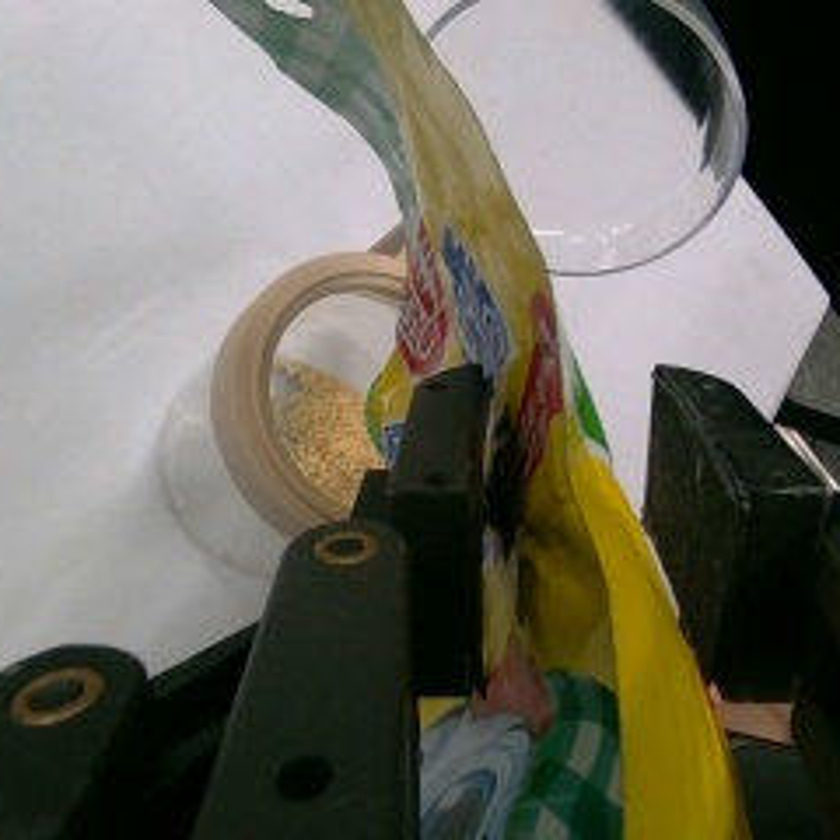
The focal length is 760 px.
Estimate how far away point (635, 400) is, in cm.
37.1
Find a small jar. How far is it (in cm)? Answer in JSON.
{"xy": [309, 341], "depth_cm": 28.6}
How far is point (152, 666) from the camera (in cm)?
23.4
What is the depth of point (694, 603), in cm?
8.9
